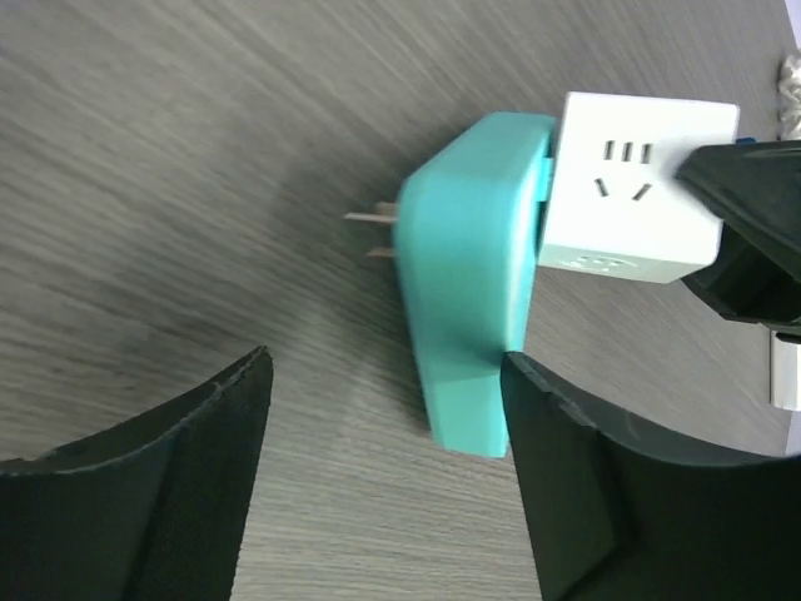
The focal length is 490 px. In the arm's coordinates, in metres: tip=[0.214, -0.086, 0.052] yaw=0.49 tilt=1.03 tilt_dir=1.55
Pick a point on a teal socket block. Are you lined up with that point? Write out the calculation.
Teal socket block: at (471, 207)
Where the gripper would land if lowered straight down: (316, 348)
Gap right in the image ≈ 0.004 m
Gap up in the image ≈ 0.044 m
Image right, in the arm's axes = (cos(yaw), sin(yaw)) = (cos(0.49), sin(0.49)) = (0.882, 0.471)
Image up, in the arm's axes = (-sin(yaw), cos(yaw)) = (-0.471, 0.882)
Move = gap right * image right + gap up * image up = 0.004 * (0.882, 0.471) + 0.044 * (-0.471, 0.882) = (-0.017, 0.041) m
Target = tip + move = (0.214, -0.086) + (-0.017, 0.041) = (0.197, -0.045) m
Length of the move = sqrt((-0.017)^2 + 0.041^2) = 0.044 m
Lined up (within 0.02 m)? 0.044 >= 0.02, so no
